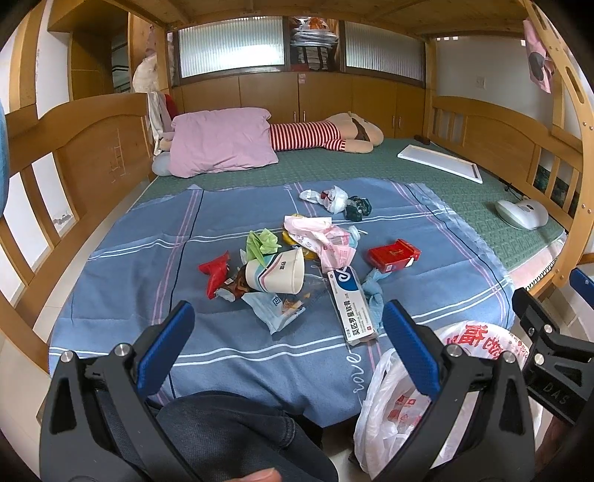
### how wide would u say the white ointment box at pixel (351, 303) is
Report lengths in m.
0.047

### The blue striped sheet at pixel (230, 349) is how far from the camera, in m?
0.289

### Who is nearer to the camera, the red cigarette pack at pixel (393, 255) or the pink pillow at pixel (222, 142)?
red cigarette pack

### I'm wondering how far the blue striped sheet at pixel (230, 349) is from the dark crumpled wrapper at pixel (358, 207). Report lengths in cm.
42.4

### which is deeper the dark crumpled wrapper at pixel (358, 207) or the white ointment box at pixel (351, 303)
dark crumpled wrapper

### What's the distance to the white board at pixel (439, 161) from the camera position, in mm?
1035

